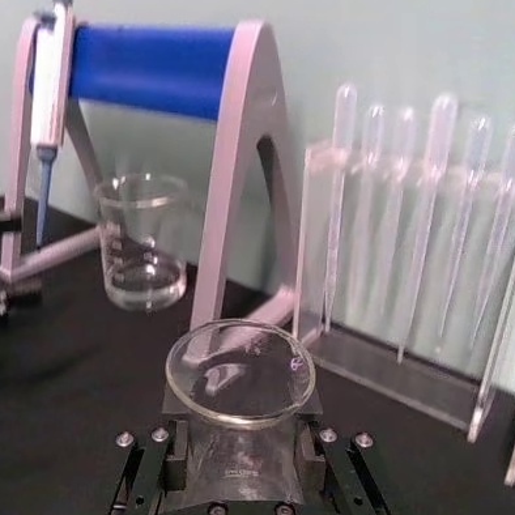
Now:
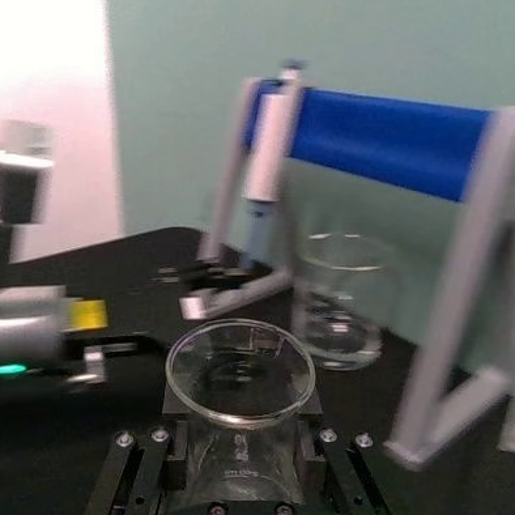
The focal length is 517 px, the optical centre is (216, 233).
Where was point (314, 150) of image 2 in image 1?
[94, 88]
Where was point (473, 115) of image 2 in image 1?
[223, 34]
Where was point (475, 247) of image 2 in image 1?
[231, 163]
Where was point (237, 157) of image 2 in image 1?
[24, 104]
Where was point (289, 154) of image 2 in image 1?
[68, 92]
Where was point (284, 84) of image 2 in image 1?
[56, 19]
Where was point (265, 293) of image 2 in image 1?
[85, 247]
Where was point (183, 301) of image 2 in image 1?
out of view
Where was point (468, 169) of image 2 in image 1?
[221, 88]
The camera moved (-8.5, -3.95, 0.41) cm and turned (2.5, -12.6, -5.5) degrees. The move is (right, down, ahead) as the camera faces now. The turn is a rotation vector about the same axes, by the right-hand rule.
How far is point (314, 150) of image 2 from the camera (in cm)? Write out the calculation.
In image 1: (94, 88)
Lens distortion: small
With the camera's turn undone = (94, 88) rotated by (-2.5, 12.6, 5.5) degrees = (223, 110)
Disparity in x = 223 - 314 = -91 px
Pixels from centre = 223 - 216 = 7 px
Depth = (focal length * move right - pixels from centre * move ahead) / disparity = (517 * (-8.5) - 7 * 0.41) / (-91) = (-4394.5 - 2.87) / (-91) = -4397.37 / (-91) = 48.3 cm
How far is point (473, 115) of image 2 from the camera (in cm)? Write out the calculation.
In image 1: (223, 34)
Lens distortion: small
With the camera's turn undone = (223, 34) rotated by (-2.5, 12.6, 5.5) degrees = (356, 61)
Disparity in x = 356 - 473 = -117 px
Pixels from centre = 356 - 216 = 140 px
Depth = (focal length * move right - pixels from centre * move ahead) / disparity = (517 * (-8.5) - 140 * 0.41) / (-117) = (-4394.5 - 57.4) / (-117) = -4451.9 / (-117) = 38.1 cm
